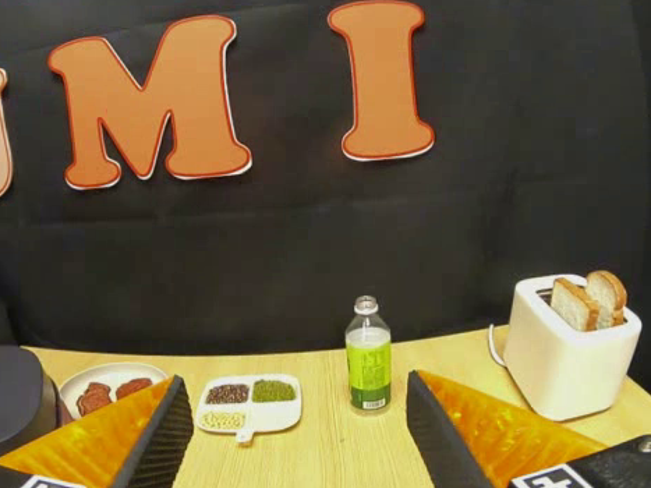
Prompt: distance from camera to pixel [590, 11], in centimetres? Tell me briefly.
Response: About 64.7 cm.

Prompt: Which has the larger depth value, pixel [562, 458] or pixel [14, 134]? Tell me briefly.
Response: Pixel [14, 134], it's more distant.

Prompt: I'd like the distance from the camera to pixel [452, 220]. Report lengths in centimetres. Tell me briefly.
Response: Depth: 78.4 cm.

Prompt: Measure how far pixel [562, 458] and pixel [420, 186] are from each other. Report lengths in centimetres. Tell me briefly.
Response: ~70.0 cm

Prompt: What's the camera's distance to pixel [98, 223], in centimetres? Tell me briefly.
Response: Somewhere near 77.2 cm.

